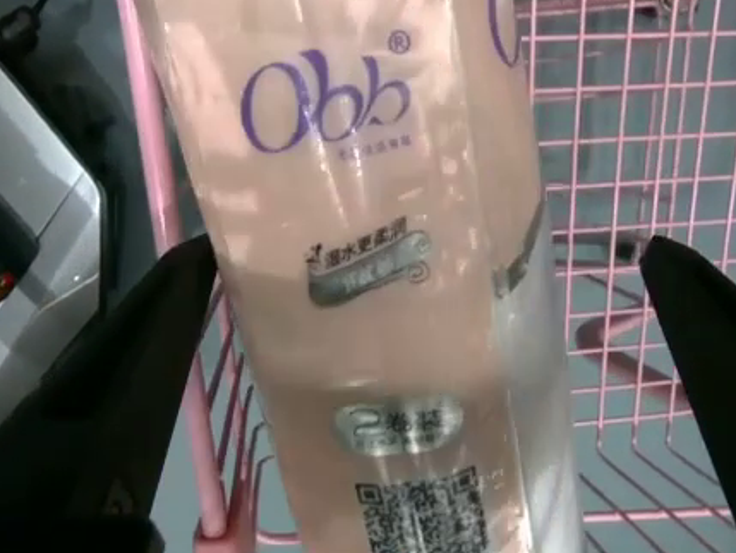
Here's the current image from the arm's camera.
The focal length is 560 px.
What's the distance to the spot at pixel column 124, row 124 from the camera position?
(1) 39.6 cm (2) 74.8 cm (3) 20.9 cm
(2)

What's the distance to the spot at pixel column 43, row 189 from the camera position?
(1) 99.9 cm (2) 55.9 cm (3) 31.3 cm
(2)

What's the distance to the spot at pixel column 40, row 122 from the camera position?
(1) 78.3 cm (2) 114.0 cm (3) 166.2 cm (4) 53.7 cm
(4)

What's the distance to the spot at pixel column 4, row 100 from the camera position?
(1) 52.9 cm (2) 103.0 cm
(1)

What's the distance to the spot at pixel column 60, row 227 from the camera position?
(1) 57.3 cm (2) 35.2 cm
(1)

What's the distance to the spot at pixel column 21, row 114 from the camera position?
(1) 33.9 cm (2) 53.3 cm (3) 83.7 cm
(2)

